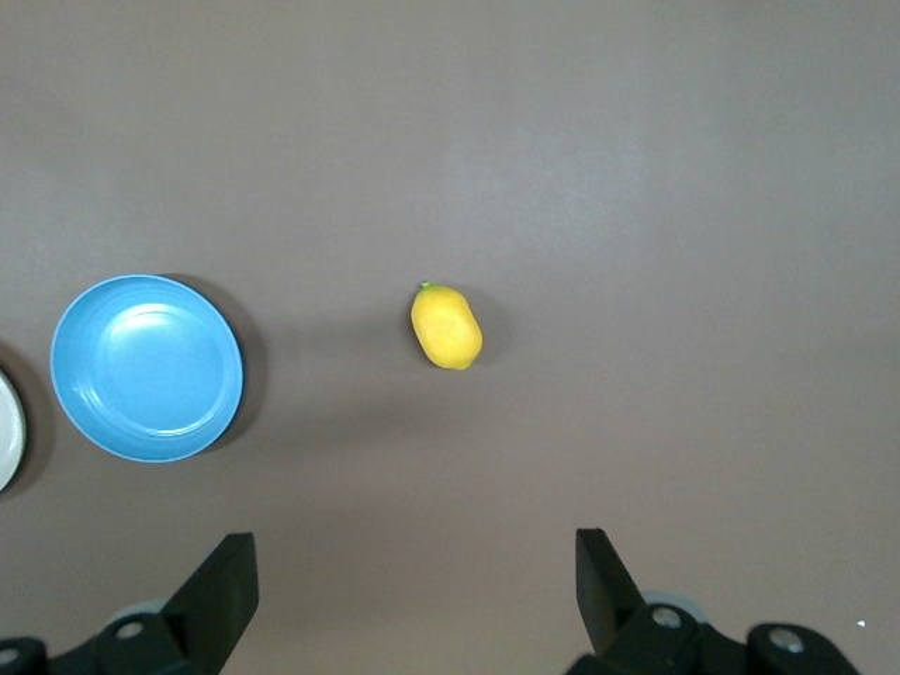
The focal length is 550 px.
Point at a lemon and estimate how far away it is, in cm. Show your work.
Location: (446, 328)
Endpoints: (423, 283), (466, 369)
Size in pixels = √((466 − 423)² + (369 − 283)²) = 96 px
True size ≈ 9.4 cm
Depth = focal length × true size / size in pixels = 550 × 9.4 / 96 = 53.9 cm
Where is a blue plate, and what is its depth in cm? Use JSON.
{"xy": [146, 367], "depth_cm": 57.3}
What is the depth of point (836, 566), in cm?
60.5
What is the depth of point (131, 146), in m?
0.548
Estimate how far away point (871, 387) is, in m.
0.573
